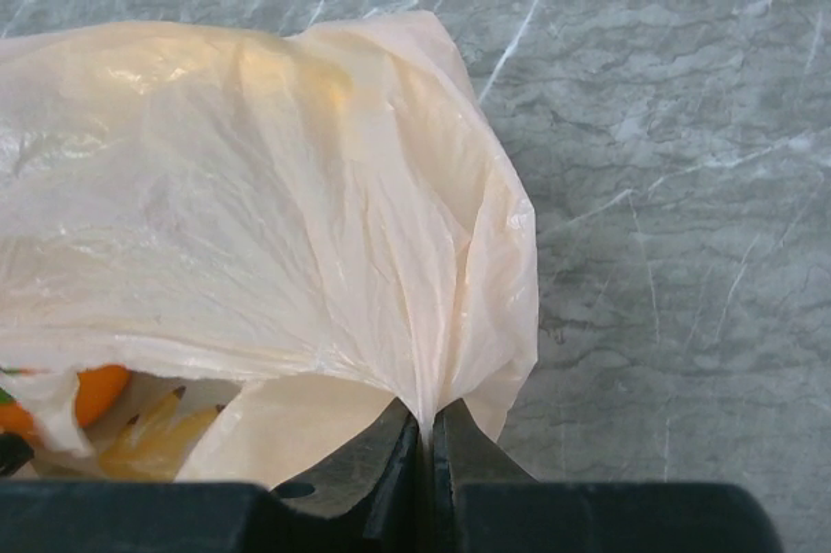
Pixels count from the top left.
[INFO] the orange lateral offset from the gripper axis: left by 15.8 centimetres
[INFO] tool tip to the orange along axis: 5.7 centimetres
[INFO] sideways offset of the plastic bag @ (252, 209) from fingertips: left by 6.8 centimetres
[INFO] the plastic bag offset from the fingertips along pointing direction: 7.8 centimetres
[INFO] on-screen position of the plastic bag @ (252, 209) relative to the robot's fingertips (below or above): above
